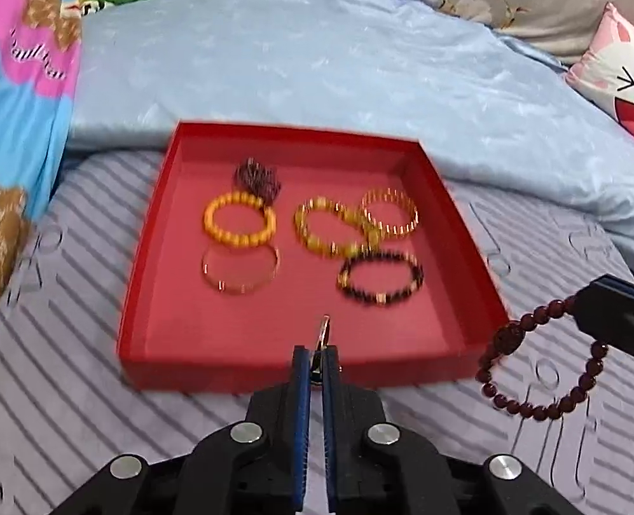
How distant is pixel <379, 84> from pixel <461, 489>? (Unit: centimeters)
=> 52.2 centimeters
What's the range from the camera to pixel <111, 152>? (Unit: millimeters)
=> 363 millimeters
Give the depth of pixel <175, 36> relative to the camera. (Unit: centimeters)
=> 51.7 centimeters
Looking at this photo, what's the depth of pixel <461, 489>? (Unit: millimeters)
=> 65 millimeters
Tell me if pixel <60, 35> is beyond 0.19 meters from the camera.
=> Yes
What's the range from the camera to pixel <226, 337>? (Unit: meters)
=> 0.253 meters
